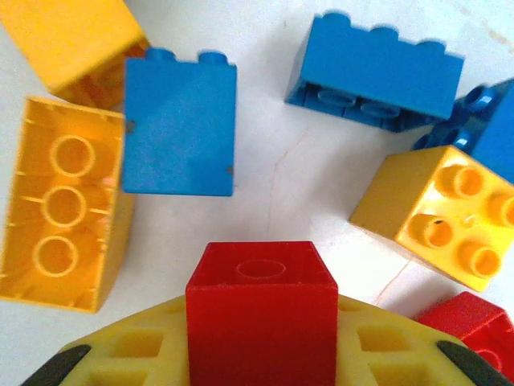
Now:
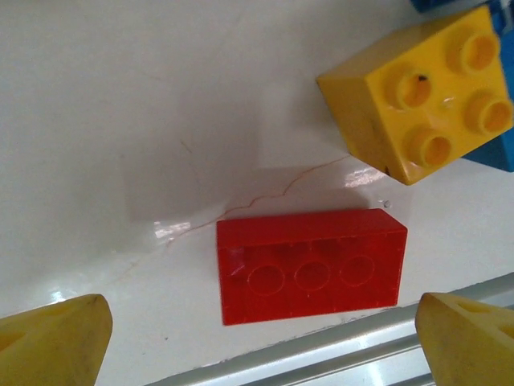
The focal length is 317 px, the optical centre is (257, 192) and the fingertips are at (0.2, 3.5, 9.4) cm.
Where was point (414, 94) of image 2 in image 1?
[439, 234]
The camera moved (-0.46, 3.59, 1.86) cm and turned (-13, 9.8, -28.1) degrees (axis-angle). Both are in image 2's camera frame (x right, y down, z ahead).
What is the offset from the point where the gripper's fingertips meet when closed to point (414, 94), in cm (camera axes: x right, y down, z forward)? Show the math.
In image 1: (439, 234)
Lens distortion: small
Without the rotation = (439, 234) rotated by (13, -9.8, 28.1) degrees = (351, 225)
Parallax in y = 225 − 94 = 131 px
Pixels from centre = 225 − 192 = 33 px
Depth = (focal length × move down − pixels from centre × move ahead) / parallax = (317 × 3.59 − 33 × 1.86) / 131 = (1138.03 − 61.38) / 131 = 1076.65 / 131 = 8.2 cm
Right of the camera = (x − centre x) × depth / focal length = (414 − 257) × 8.2 / 317 = 4.1 cm
Down from the camera = (y − centre y) × depth / focal length = (94 − 192) × 8.2 / 317 = -2.5 cm
From the fingertips = (right, down, depth) − fingertips = (4.1, -2.5, 8.2) − (0.2, 3.5, 9.4) = (3.9, -6.0, -1.2) cm
Would the fingertips close on that exact spot? no
